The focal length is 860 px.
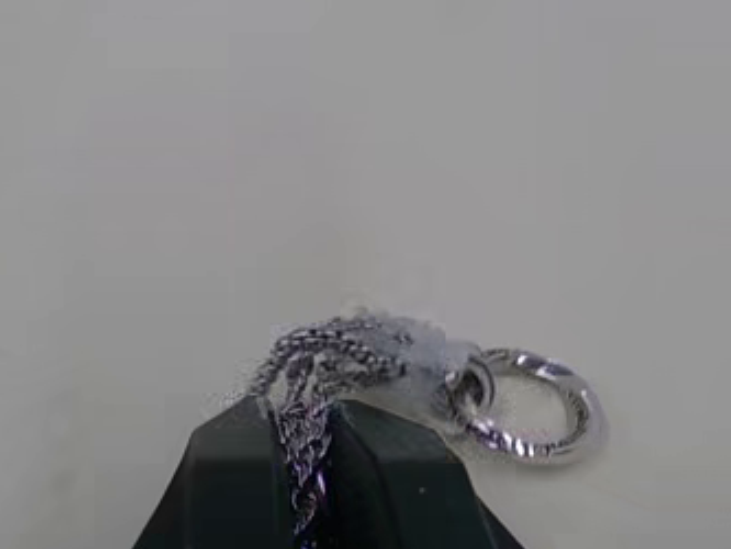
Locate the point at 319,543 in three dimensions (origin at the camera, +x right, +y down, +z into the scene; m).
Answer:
(-0.005, 0.029, 0.090)

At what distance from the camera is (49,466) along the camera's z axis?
0.351ft

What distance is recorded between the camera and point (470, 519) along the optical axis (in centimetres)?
7.1

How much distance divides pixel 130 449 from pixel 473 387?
4.6 centimetres

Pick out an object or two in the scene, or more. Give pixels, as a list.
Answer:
- table (675,93)
- silver chain (411,370)

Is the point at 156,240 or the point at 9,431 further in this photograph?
the point at 156,240

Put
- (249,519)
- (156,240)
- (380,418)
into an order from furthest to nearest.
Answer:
(156,240)
(380,418)
(249,519)

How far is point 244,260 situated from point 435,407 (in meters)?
0.04

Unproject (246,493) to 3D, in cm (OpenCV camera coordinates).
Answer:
(-1.0, 1.9, 7.1)

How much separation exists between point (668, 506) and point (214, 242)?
2.99 inches

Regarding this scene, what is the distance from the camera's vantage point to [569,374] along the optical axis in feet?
0.40

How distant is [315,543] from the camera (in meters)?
0.09

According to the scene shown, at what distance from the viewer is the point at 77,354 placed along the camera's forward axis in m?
0.12

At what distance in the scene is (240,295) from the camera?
130mm

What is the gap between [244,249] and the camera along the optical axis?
137mm

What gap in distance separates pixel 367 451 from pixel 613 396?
0.168ft

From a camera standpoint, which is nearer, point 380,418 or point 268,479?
point 268,479

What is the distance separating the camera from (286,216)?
0.470 ft
